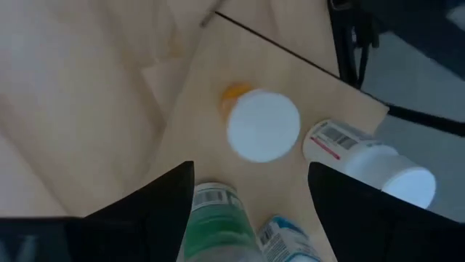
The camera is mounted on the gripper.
Relative to the camera, the white cap at (x=264, y=121) sits at a depth of 0.140m.
A grasp on the white cap at (x=264, y=121) requires a jaw opening of about 0.044m.
